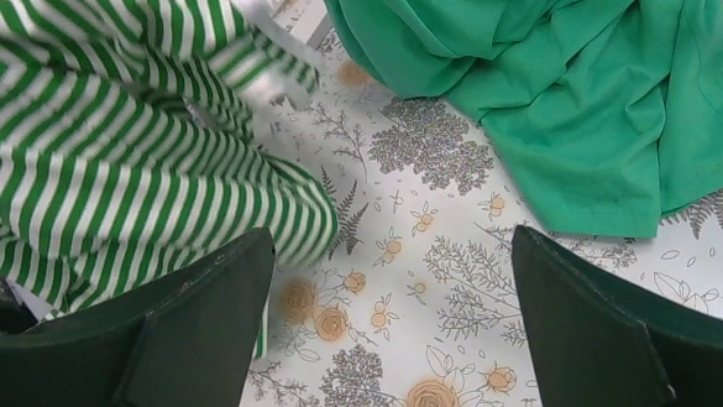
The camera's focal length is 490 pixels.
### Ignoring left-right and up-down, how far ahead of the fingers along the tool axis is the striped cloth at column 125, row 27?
About 10.6 centimetres, forward only.

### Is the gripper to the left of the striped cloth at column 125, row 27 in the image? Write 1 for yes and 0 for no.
0

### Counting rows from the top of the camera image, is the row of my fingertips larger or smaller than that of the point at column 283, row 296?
The row number is smaller for the fingertips.

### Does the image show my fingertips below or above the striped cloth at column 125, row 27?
In the image, the fingertips are below the striped cloth at column 125, row 27.

